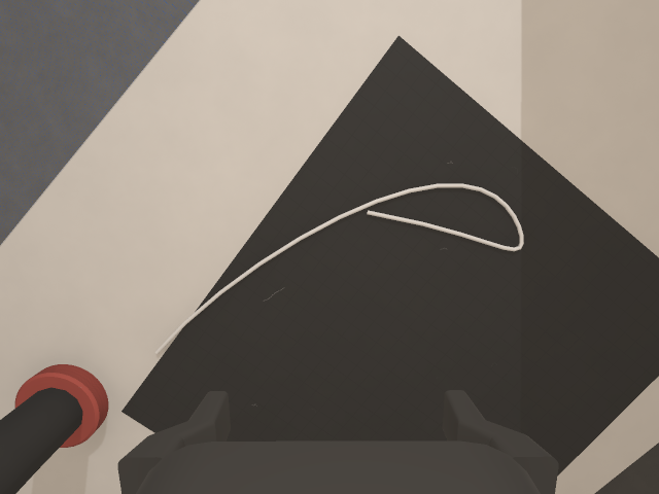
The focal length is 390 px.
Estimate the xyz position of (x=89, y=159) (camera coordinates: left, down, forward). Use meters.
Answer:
(0.238, -0.087, 0.386)

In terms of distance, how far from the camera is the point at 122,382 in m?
0.43

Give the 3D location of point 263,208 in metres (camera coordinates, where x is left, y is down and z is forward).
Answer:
(0.068, -0.039, 0.395)

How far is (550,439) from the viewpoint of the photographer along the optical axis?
1.464ft

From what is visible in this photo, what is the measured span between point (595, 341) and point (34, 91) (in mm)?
1568

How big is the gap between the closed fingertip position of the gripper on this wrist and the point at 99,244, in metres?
0.34

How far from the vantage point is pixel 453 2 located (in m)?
0.36

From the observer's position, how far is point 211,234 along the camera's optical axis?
1.313ft

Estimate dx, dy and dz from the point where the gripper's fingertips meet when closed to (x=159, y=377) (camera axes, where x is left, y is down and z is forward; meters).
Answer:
(0.191, 0.071, 0.258)

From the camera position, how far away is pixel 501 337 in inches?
16.61

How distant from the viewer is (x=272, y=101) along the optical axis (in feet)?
1.23

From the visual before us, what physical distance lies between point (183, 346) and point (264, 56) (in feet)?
1.01

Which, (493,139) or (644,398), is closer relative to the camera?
(493,139)

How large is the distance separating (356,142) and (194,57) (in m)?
0.17

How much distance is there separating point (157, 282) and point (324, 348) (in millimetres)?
192

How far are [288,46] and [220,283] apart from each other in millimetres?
243

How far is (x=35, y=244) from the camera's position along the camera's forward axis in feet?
1.32

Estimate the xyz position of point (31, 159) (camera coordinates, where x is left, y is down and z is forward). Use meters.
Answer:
(0.965, -0.285, 1.259)

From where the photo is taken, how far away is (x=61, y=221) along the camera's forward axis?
0.40m

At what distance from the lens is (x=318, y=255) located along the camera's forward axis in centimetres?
40.4

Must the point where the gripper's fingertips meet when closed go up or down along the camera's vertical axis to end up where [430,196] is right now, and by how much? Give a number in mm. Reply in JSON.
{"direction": "up", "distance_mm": 124}

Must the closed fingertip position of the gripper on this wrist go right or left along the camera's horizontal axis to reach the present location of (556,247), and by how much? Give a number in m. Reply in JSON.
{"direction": "right", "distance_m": 0.232}

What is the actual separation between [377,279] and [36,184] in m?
1.35

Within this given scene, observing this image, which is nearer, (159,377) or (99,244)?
(99,244)
